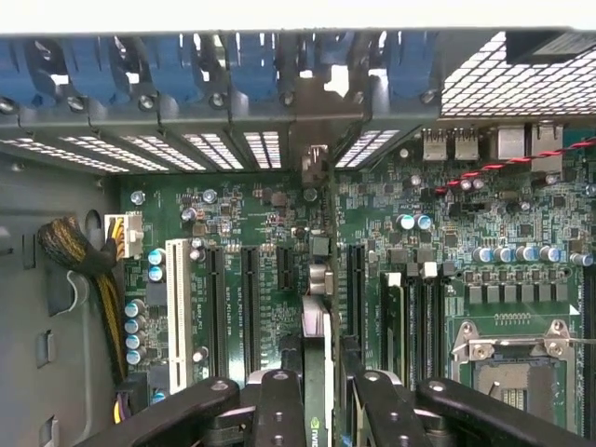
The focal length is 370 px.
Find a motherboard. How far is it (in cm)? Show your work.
Location: (460, 281)
Edge pixels: (127, 260), (583, 291)
Size in pixels = √((583 - 127)² + (291 - 260)²) = 457 px
Actual size ≈ 27.3 cm
Depth = focal length × actual size / size in pixels = 370 × 27.3 / 457 = 22.1 cm
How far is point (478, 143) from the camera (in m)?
0.204
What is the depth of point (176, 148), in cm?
14.2
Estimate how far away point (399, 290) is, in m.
0.190
